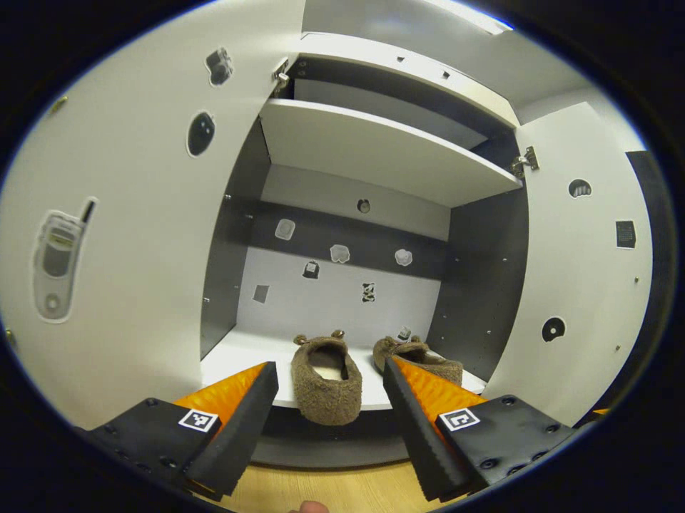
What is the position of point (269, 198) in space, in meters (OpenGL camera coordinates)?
(-0.184, 0.168, -0.540)

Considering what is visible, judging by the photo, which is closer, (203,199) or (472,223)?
(203,199)

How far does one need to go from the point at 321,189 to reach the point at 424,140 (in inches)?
11.88

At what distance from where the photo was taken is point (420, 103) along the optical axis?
403mm

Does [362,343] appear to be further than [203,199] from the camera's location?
Yes

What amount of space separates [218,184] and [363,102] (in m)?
0.451

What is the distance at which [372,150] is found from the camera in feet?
1.382

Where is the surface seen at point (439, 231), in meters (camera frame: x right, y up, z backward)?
(0.281, 0.081, -0.618)

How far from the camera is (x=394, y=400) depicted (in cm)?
11.0

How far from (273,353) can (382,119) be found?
556 mm

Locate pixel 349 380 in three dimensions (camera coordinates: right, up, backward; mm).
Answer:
(9, -158, -222)

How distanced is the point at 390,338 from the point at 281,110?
0.515 metres

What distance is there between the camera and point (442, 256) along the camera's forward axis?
0.619 m

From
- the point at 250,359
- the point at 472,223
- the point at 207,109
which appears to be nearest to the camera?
the point at 207,109

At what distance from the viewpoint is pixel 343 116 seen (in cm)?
32.1

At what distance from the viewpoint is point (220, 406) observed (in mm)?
77

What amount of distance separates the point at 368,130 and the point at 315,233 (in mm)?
306

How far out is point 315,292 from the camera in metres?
0.560

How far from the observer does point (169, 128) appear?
10.3cm

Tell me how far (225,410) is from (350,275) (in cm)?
50.6

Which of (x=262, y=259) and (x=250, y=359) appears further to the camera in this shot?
(x=262, y=259)

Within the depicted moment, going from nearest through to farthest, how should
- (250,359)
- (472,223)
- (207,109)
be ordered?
1. (207,109)
2. (250,359)
3. (472,223)

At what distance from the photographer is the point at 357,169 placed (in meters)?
0.519
